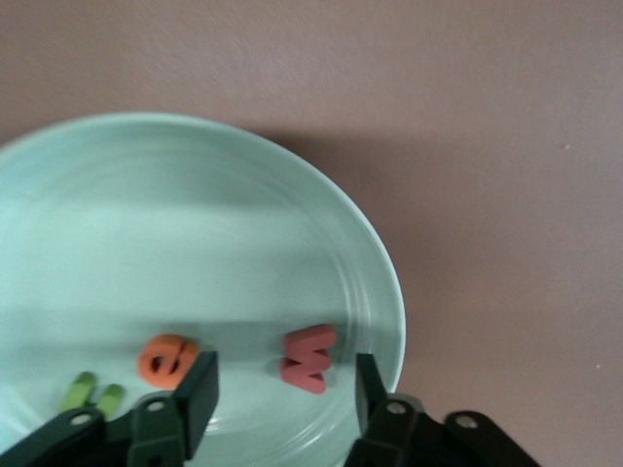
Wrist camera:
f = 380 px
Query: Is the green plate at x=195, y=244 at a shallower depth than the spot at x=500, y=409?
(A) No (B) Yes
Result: B
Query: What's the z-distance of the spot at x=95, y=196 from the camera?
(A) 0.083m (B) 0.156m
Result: B
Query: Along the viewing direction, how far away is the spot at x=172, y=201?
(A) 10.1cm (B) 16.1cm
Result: B
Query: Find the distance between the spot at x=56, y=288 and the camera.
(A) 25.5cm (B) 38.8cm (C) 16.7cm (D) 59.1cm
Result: C
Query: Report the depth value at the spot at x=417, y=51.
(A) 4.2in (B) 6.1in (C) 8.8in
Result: B
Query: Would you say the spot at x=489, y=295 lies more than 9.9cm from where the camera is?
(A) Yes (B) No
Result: A
